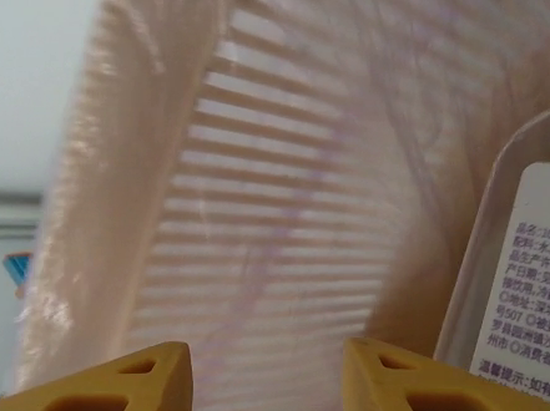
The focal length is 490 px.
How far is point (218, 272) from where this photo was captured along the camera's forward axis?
0.10 meters

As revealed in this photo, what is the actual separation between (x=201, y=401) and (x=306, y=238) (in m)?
0.04

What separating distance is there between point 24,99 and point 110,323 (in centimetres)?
54.6

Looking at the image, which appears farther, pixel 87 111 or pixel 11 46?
pixel 11 46

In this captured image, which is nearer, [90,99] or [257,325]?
[90,99]

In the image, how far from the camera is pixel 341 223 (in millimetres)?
116

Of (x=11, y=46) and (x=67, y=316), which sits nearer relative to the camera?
(x=67, y=316)

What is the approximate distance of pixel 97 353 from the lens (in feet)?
0.32

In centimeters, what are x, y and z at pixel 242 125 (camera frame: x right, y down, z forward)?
(-0.6, -1.5, 9.1)

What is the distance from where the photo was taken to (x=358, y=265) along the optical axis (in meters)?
0.12

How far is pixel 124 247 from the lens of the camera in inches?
3.56

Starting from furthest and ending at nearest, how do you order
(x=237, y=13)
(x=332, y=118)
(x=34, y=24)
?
1. (x=34, y=24)
2. (x=332, y=118)
3. (x=237, y=13)

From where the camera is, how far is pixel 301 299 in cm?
11.4

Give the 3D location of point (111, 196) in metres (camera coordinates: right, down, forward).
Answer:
(-0.029, -0.002, 0.086)

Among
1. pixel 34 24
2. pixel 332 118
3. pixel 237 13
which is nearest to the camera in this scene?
pixel 237 13

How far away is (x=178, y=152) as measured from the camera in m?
0.09

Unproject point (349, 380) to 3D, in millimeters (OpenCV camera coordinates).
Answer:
(13, 31, 89)

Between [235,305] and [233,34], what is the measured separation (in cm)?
5.6

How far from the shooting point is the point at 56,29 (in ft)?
1.43

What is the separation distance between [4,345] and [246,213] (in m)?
0.89

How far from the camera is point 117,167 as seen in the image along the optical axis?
84 mm

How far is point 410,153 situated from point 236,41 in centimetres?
5.3

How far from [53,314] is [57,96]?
0.54 metres
